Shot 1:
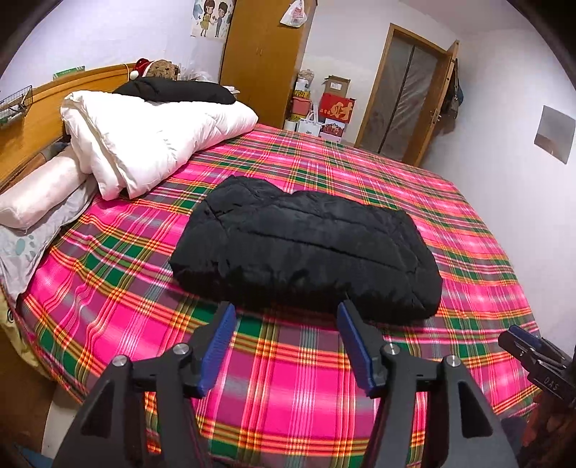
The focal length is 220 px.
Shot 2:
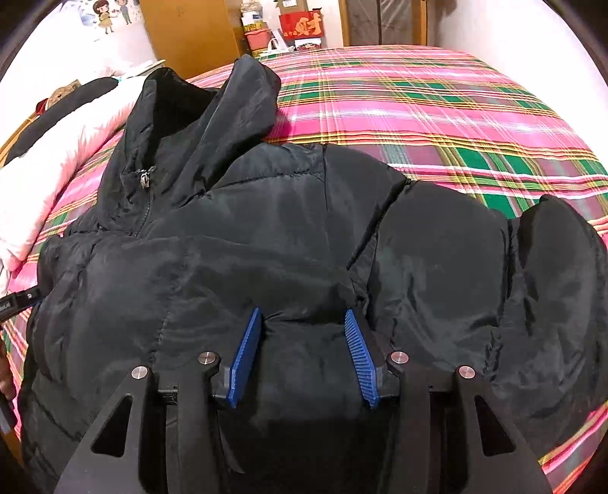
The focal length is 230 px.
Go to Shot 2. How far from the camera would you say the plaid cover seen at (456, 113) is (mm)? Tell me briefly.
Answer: It's 252 millimetres away.
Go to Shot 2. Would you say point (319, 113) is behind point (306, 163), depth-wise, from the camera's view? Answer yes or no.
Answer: Yes
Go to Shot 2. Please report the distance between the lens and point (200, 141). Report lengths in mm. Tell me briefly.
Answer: About 171 millimetres from the camera.
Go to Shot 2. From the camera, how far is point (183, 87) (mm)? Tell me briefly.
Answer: That's 249 millimetres.
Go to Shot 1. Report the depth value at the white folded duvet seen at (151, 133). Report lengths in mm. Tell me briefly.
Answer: Its depth is about 498 millimetres.
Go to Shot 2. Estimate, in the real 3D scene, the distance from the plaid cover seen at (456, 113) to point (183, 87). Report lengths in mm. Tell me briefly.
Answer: I get 416 millimetres.
